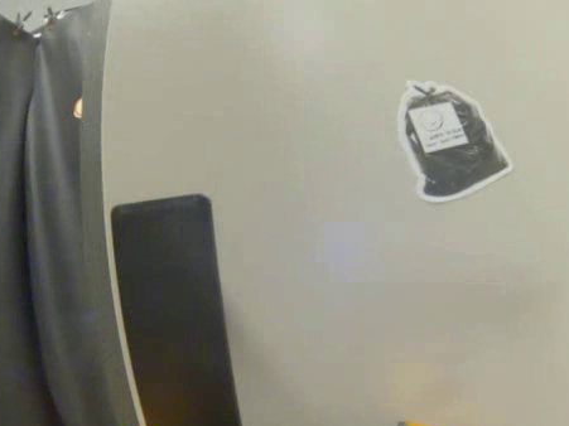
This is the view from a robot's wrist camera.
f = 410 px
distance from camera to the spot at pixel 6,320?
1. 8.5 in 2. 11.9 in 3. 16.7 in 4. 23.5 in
4

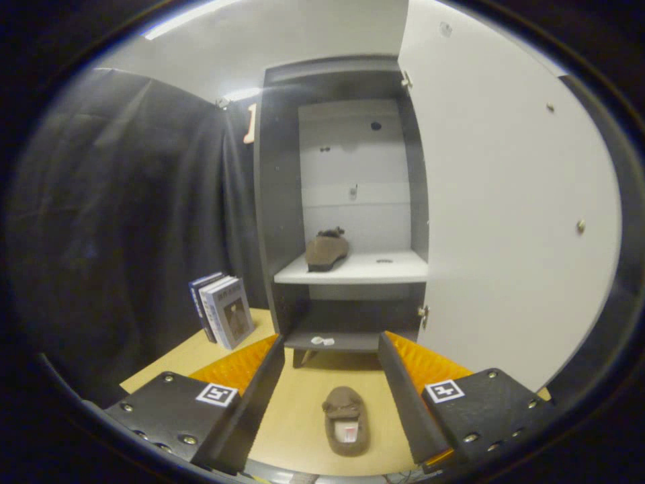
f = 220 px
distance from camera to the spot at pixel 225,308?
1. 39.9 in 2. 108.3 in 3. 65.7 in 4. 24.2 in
4

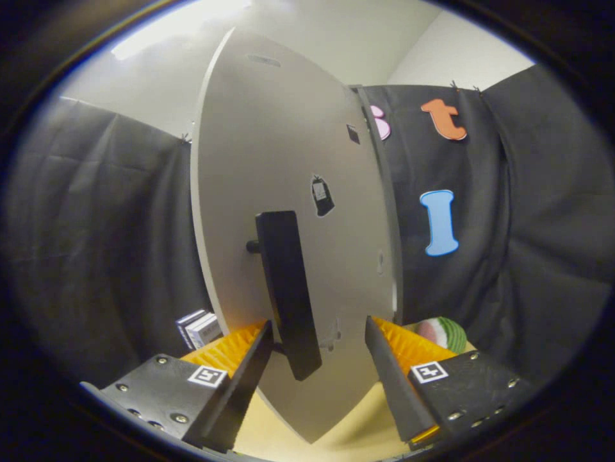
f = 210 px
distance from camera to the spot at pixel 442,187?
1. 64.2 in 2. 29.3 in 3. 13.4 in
2

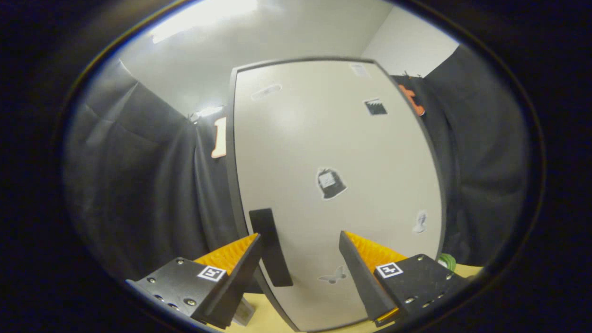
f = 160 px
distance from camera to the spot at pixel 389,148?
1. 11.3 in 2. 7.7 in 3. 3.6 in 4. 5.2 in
2

